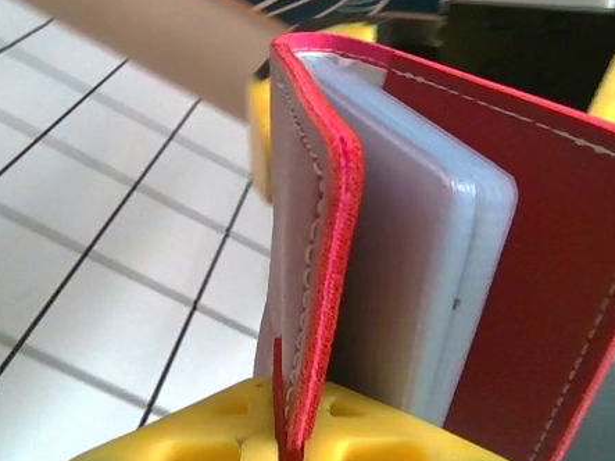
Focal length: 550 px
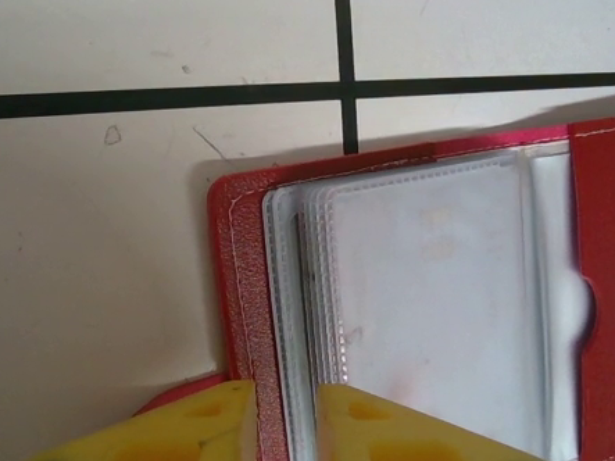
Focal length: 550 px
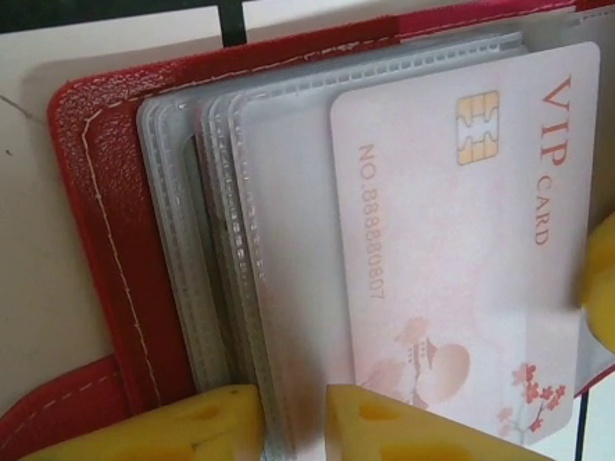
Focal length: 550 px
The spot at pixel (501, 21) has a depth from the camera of 10 cm.
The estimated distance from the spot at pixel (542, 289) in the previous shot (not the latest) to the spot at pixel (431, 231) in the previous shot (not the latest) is 5 cm.
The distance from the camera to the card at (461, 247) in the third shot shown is 10 cm.
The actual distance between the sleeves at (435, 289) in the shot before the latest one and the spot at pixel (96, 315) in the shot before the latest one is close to 7 cm.
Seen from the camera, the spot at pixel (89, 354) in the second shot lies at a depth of 10 cm.
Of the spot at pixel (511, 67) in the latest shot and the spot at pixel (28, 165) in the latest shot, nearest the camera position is the spot at pixel (28, 165) in the latest shot.
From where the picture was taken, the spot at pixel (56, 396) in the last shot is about 8 cm away.
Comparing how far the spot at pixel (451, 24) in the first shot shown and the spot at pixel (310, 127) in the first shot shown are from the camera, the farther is the spot at pixel (451, 24) in the first shot shown.
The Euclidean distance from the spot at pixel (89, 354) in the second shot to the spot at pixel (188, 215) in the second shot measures 3 cm.
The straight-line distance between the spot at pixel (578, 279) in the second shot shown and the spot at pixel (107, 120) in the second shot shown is 13 cm.
